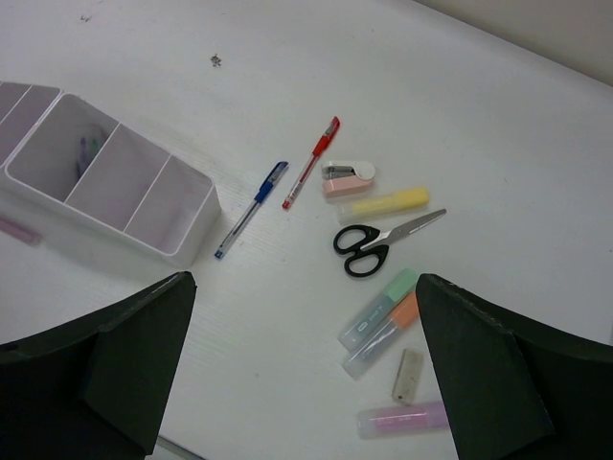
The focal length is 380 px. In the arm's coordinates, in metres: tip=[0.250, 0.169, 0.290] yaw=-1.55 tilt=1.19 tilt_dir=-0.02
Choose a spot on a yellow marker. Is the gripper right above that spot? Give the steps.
Yellow marker: pixel (409, 198)
Where the gripper would land: (284, 331)
Error right in the image ~ 0.153 m
Error up in the image ~ 0.157 m
Image right, in the arm's axes = (cos(yaw), sin(yaw)) = (cos(-1.55), sin(-1.55)) = (0.021, -1.000)
Image up, in the arm's axes = (-sin(yaw), cos(yaw)) = (1.000, 0.021)
Move = error right * image right + error up * image up = 0.153 * (0.021, -1.000) + 0.157 * (1.000, 0.021) = (0.160, -0.150) m
Target = tip + move = (0.250, 0.169) + (0.160, -0.150) = (0.410, 0.019) m
Distance to move = sqrt(0.160**2 + (-0.150)**2) = 0.219 m
Lined up (within 0.02 m)? 0.219 >= 0.02, so no
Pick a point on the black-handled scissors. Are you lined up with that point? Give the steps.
Black-handled scissors: pixel (375, 243)
Where the gripper would land: (284, 331)
Error right in the image ~ 0.110 m
Error up in the image ~ 0.101 m
Image right, in the arm's axes = (cos(yaw), sin(yaw)) = (cos(-1.55), sin(-1.55)) = (0.021, -1.000)
Image up, in the arm's axes = (-sin(yaw), cos(yaw)) = (1.000, 0.021)
Move = error right * image right + error up * image up = 0.110 * (0.021, -1.000) + 0.101 * (1.000, 0.021) = (0.103, -0.108) m
Target = tip + move = (0.250, 0.169) + (0.103, -0.108) = (0.353, 0.061) m
Distance to move = sqrt(0.103**2 + (-0.108)**2) = 0.149 m
Lined up (within 0.02 m)? 0.149 >= 0.02, so no
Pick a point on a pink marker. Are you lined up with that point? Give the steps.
Pink marker: pixel (409, 419)
Where the gripper would land: (284, 331)
Error right in the image ~ 0.134 m
Error up in the image ~ -0.092 m
Image right, in the arm's axes = (cos(yaw), sin(yaw)) = (cos(-1.55), sin(-1.55)) = (0.021, -1.000)
Image up, in the arm's axes = (-sin(yaw), cos(yaw)) = (1.000, 0.021)
Move = error right * image right + error up * image up = 0.134 * (0.021, -1.000) + (-0.092) * (1.000, 0.021) = (-0.089, -0.136) m
Target = tip + move = (0.250, 0.169) + (-0.089, -0.136) = (0.161, 0.033) m
Distance to move = sqrt((-0.089)**2 + (-0.136)**2) = 0.163 m
Lined up (within 0.02 m)? 0.163 >= 0.02, so no
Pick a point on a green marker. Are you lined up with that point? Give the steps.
Green marker: pixel (403, 285)
Where the gripper would land: (284, 331)
Error right in the image ~ 0.137 m
Error up in the image ~ 0.049 m
Image right, in the arm's axes = (cos(yaw), sin(yaw)) = (cos(-1.55), sin(-1.55)) = (0.021, -1.000)
Image up, in the arm's axes = (-sin(yaw), cos(yaw)) = (1.000, 0.021)
Move = error right * image right + error up * image up = 0.137 * (0.021, -1.000) + 0.049 * (1.000, 0.021) = (0.052, -0.136) m
Target = tip + move = (0.250, 0.169) + (0.052, -0.136) = (0.302, 0.033) m
Distance to move = sqrt(0.052**2 + (-0.136)**2) = 0.146 m
Lined up (within 0.02 m)? 0.146 >= 0.02, so no
